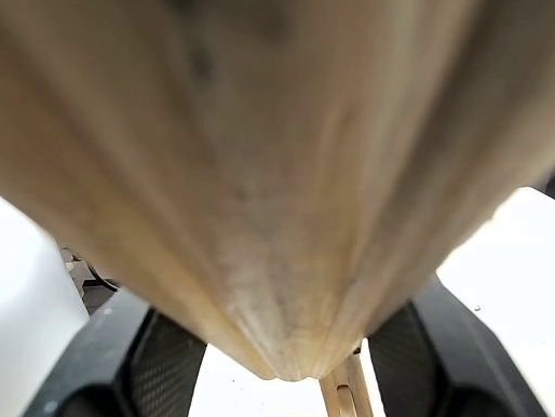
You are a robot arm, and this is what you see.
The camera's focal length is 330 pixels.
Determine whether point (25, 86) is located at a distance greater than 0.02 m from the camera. Yep
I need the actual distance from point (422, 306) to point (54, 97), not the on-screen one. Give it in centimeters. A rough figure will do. The distance is about 7 cm.
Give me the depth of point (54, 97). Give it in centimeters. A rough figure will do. Somewhere near 4 cm.
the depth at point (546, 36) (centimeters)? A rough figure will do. It's about 4 cm away.
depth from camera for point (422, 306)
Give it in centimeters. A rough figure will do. Roughly 6 cm.
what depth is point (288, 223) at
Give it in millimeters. Approximately 52 mm.
